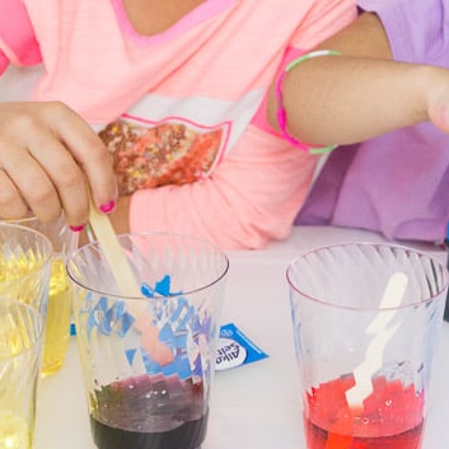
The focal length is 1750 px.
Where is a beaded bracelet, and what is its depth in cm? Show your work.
Pixel: (283, 106)
Edges: (295, 145), (300, 56)
Size in the image = sqrt((300 - 295)**2 + (145 - 56)**2) = 89 px
Real size ~ 5.8 cm
Depth = focal length * real size / size in the image = 1750 * 5.8 / 89 = 114.0 cm
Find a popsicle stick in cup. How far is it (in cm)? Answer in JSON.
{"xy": [366, 370], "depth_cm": 83.9}
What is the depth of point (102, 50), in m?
1.143
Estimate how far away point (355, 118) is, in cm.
107.5
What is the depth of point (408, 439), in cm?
83.9
